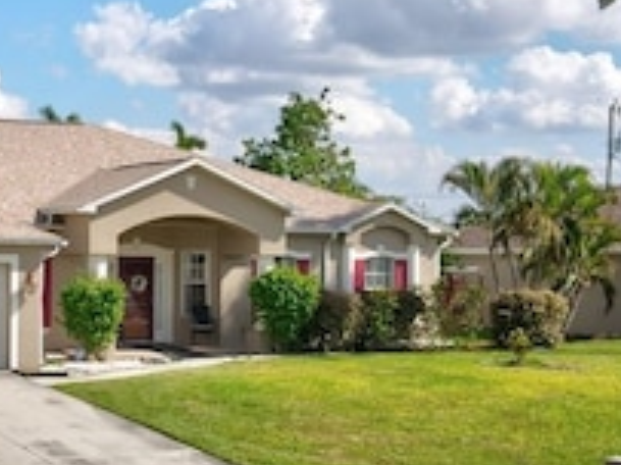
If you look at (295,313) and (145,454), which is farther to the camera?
(295,313)

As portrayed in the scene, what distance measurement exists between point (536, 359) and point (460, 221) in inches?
635

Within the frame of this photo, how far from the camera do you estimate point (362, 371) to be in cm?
2543

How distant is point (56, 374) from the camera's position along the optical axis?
24.7 meters

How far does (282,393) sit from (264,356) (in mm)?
6270

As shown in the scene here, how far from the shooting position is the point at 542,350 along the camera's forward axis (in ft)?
105

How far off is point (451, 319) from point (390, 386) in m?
8.93

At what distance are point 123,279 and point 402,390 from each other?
29.2 ft

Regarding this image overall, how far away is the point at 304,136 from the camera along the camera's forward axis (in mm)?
57649

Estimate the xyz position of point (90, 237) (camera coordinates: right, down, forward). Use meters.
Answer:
(-4.52, 0.09, 27.20)

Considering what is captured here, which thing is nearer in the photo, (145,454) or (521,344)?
(145,454)

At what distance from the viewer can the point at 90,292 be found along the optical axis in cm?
2628

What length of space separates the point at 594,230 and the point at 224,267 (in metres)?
9.24

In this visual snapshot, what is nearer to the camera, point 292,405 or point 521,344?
point 292,405

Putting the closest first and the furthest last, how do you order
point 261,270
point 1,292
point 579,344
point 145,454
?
point 145,454 → point 1,292 → point 261,270 → point 579,344

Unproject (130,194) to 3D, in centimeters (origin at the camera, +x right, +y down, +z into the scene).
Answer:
(-372, -79, 2744)

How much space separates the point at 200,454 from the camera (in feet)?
61.1

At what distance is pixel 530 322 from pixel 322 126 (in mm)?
28018

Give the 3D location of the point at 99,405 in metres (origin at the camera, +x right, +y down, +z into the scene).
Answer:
(-3.44, 2.83, 21.60)

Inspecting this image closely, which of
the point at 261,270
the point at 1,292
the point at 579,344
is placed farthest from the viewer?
the point at 579,344

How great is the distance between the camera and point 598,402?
2360 cm

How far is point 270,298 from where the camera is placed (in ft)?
95.7

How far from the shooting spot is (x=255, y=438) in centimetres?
1954
